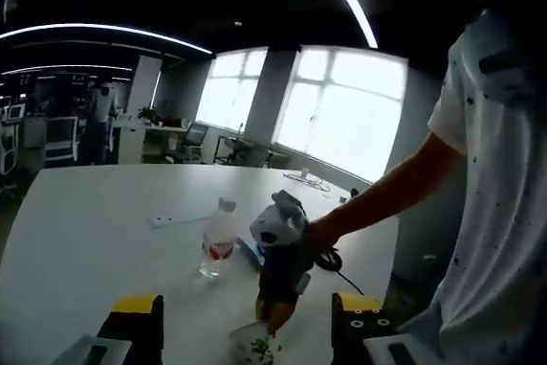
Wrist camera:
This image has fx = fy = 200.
From the image, the width of the bottle is estimated at 0.06 metres.
